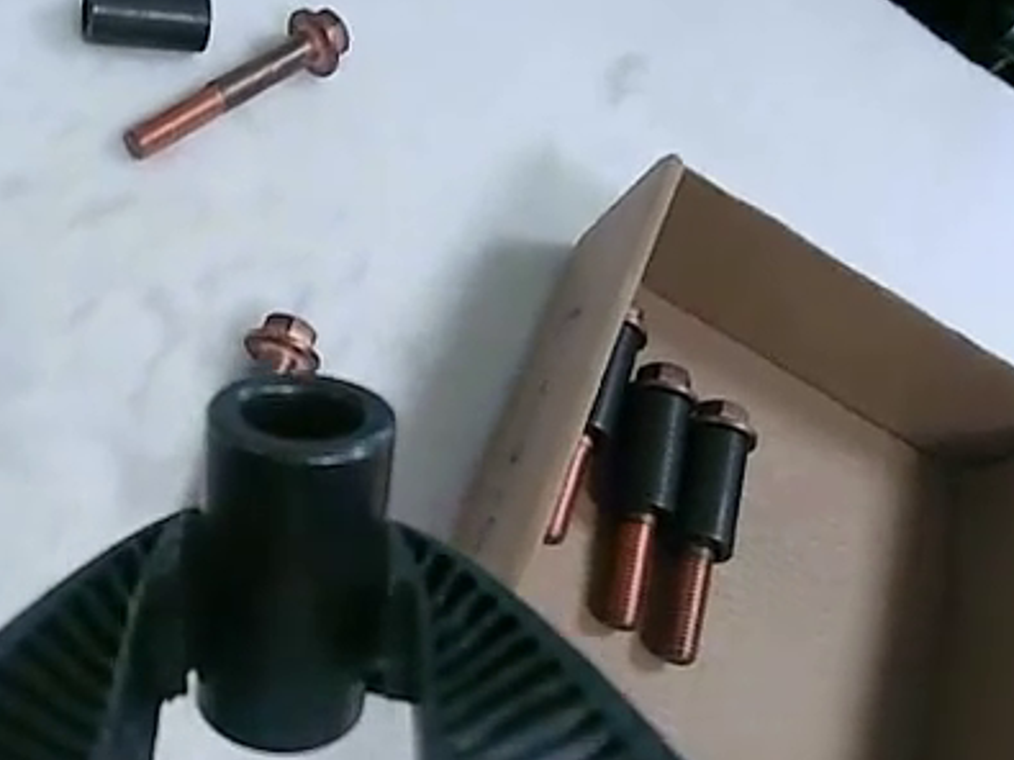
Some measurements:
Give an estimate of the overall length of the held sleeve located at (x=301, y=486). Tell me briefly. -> 1.7 inches or so.
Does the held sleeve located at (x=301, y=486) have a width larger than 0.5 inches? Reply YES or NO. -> YES
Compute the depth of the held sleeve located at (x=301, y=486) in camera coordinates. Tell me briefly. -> Somewhere near 4.6 inches.
